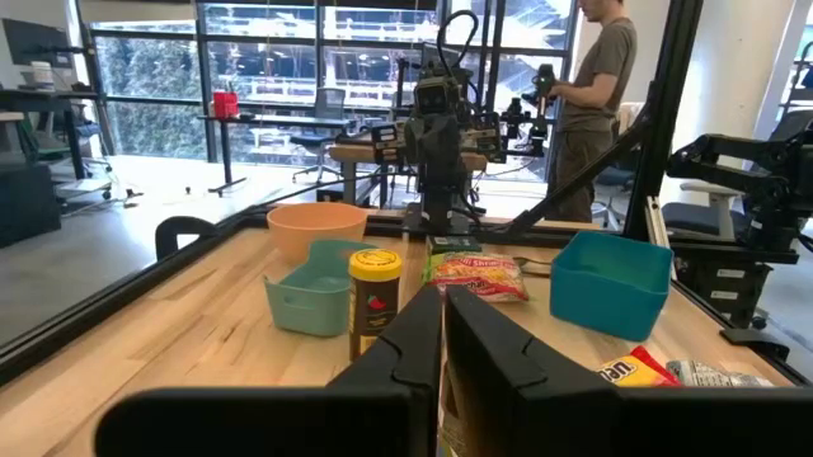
The distance separating the blue container at (309, 298) from the fingertips is 13.2 inches.
The TCP must translate sideways to align with the lid at (374, 262), by 1.7 inches left.
Only counting the approach direction, the lid at (374, 262) is forward of the fingertip plane by 9.4 inches.
